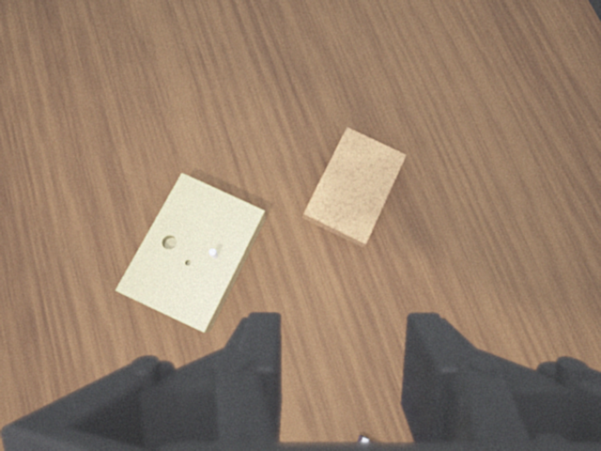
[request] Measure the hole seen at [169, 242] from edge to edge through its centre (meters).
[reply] 0.010
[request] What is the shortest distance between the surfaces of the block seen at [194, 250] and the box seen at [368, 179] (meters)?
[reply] 0.029
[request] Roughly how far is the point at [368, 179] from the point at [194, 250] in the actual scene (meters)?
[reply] 0.140
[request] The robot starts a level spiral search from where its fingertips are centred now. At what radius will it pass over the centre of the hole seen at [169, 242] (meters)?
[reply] 0.109
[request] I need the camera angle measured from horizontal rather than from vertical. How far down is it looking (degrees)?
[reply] 76
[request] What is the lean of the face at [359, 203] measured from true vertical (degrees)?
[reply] 90
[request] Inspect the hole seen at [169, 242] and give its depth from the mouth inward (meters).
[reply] 0.008
